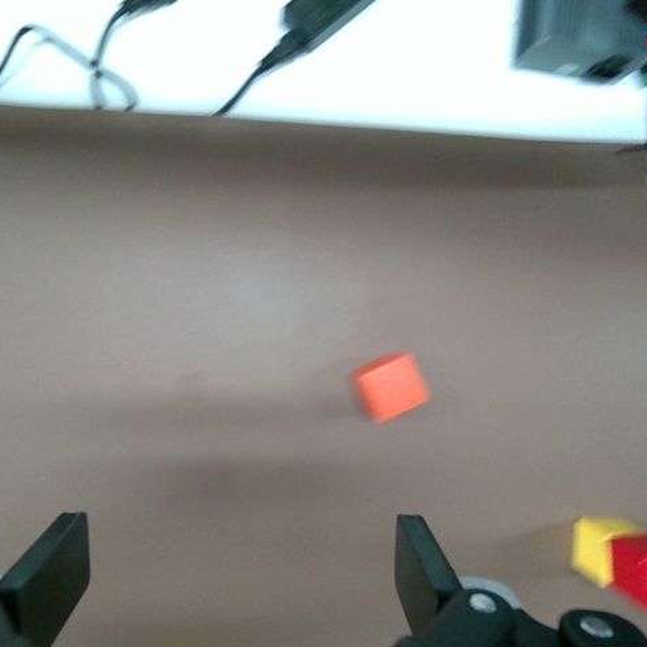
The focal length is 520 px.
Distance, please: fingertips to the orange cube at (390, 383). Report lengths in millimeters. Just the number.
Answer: 351
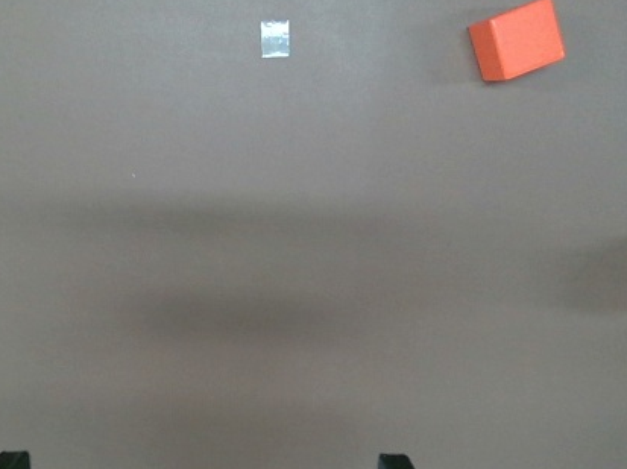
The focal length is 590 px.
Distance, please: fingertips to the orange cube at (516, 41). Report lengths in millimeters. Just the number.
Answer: 427
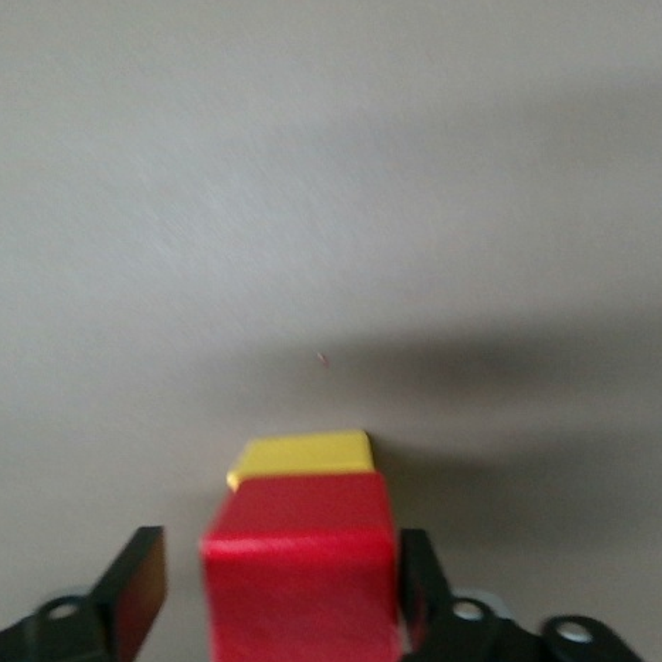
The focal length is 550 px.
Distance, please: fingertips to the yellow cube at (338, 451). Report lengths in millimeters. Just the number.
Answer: 50
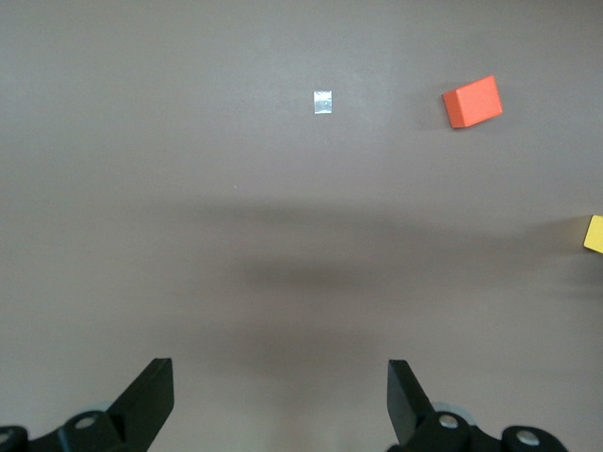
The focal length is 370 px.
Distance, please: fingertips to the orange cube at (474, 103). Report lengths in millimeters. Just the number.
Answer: 428
